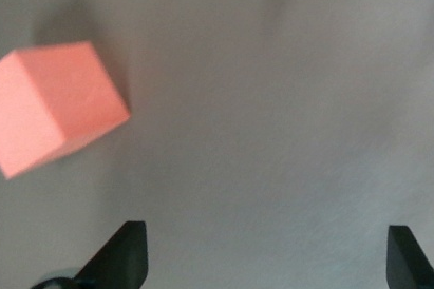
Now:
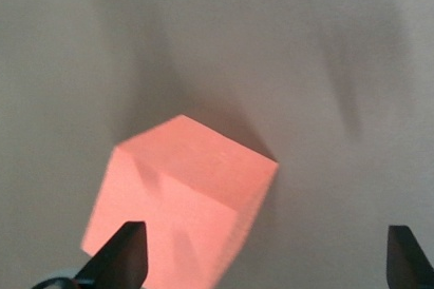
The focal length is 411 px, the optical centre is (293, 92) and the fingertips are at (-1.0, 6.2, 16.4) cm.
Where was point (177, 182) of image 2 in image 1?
[40, 99]
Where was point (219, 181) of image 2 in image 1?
[72, 111]
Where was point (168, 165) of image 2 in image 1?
[43, 82]
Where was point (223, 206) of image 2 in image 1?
[59, 131]
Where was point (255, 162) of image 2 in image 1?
[112, 107]
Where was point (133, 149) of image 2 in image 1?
[25, 59]
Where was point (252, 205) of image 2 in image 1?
[82, 142]
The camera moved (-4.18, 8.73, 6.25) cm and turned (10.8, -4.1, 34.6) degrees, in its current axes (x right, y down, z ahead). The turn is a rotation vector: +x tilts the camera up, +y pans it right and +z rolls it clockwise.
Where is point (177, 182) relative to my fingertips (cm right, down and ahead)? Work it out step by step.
In image 1: (40, 99)
Lens distortion: small
Corrected for the turn = (40, 99) rotated by (-10.8, 4.1, -34.6) degrees = (137, 309)
Shift in y = 309 - 182 = 127 px
Pixels from centre = 309 - 92 = 217 px
Depth = (focal length · move down - pixels from centre · move ahead) / shift = (411 · 8.73 - 217 · 6.25) / 127 = (3588.03 - 1356.25) / 127 = 2231.78 / 127 = 17.6 cm
Right of the camera = (x - centre x) · depth / focal length = (177 - 293) · 17.6 / 411 = -5.0 cm
Down from the camera = (y - centre y) · depth / focal length = (182 - 92) · 17.6 / 411 = 3.9 cm
From the fingertips = (right, down, depth) - fingertips = (-5.0, 3.9, 17.6) - (-1.0, 6.2, 16.4) = (-4.0, -2.3, 1.2) cm
Between the fingers? no
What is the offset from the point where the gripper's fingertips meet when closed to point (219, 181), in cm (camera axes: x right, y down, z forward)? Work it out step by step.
In image 1: (72, 111)
Lens distortion: small
Corrected for the turn = (72, 111) rotated by (-10.8, 4.1, -34.6) degrees = (169, 302)
Shift in y = 302 - 181 = 121 px
Pixels from centre = 302 - 92 = 210 px
Depth = (focal length · move down - pixels from centre · move ahead) / shift = (411 · 8.73 - 210 · 6.25) / 121 = (3588.03 - 1312.5) / 121 = 2275.53 / 121 = 18.8 cm
Right of the camera = (x - centre x) · depth / focal length = (219 - 293) · 18.8 / 411 = -3.4 cm
Down from the camera = (y - centre y) · depth / focal length = (181 - 92) · 18.8 / 411 = 4.1 cm
From the fingertips = (right, down, depth) - fingertips = (-3.4, 4.1, 18.8) - (-1.0, 6.2, 16.4) = (-2.4, -2.1, 2.4) cm
Between the fingers? no
